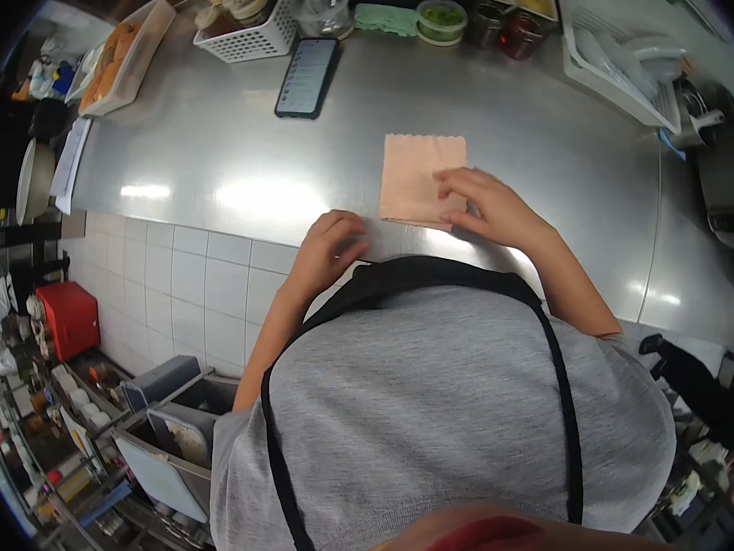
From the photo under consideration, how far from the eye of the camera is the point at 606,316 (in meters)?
0.243

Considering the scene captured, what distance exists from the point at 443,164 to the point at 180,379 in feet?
4.986

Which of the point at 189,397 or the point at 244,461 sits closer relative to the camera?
the point at 244,461

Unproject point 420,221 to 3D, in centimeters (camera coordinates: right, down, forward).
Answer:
(7.8, -8.1, 40.9)

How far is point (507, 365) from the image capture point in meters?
0.155

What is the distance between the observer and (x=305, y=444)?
0.507 ft

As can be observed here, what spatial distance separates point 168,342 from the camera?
1562mm

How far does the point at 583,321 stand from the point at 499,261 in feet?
0.583

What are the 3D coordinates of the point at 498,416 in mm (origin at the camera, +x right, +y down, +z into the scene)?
(76, 83, 138)

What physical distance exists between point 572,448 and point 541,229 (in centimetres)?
22.6

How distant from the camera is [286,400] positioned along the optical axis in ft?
0.583

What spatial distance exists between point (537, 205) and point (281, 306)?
595mm

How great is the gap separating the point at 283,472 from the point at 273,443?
21mm

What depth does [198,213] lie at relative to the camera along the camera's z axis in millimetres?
1295

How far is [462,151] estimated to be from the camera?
1.272 ft

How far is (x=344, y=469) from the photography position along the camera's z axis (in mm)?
140

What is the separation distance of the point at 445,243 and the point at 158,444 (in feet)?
4.869

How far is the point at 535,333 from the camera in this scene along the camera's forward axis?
16.4 centimetres

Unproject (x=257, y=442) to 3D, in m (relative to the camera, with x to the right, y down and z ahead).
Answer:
(-0.078, 0.116, 0.162)
